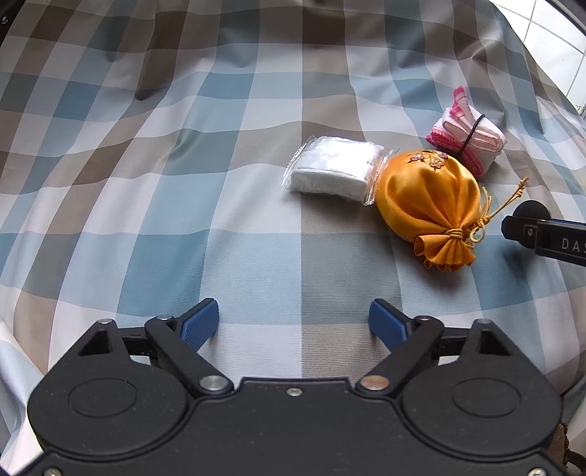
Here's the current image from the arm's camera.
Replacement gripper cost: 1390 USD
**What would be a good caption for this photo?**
A black two-fingered gripper reaches over a checked tablecloth with a few small items on it.

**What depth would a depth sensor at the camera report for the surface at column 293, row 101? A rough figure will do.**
Depth: 287 millimeters.

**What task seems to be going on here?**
Picking up small items from a table

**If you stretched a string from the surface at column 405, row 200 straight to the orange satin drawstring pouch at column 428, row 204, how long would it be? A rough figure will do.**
I get 16 millimeters.

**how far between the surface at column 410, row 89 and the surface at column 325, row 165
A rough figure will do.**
234 millimeters

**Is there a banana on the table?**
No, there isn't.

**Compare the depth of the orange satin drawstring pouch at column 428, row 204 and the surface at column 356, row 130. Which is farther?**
I think the surface at column 356, row 130.

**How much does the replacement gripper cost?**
1390 USD

